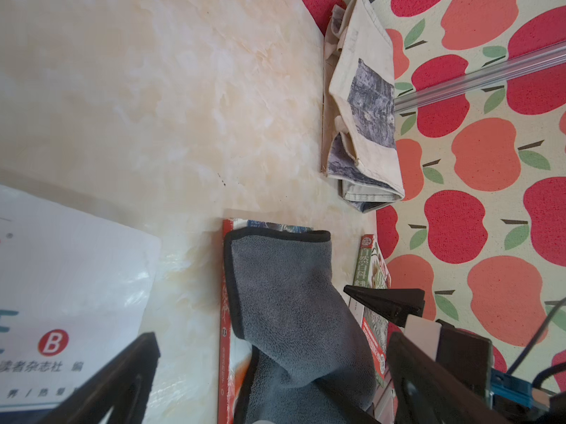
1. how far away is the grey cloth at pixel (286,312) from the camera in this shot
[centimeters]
22.0
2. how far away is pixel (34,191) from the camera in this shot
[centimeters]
12.4
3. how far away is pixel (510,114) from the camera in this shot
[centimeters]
63.4
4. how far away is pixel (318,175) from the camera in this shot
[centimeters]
42.4
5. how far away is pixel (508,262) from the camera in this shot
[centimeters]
59.6
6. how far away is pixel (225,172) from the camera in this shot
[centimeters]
24.1
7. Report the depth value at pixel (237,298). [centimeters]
19.7
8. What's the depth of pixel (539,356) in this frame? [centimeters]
54.8
